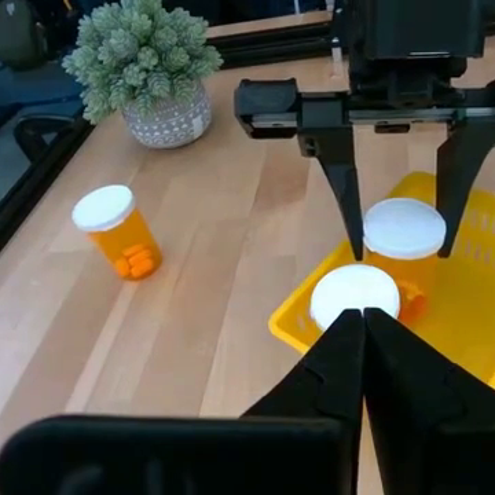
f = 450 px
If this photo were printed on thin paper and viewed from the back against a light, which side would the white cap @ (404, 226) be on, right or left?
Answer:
Left
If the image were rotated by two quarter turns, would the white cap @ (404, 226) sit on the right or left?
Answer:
Left
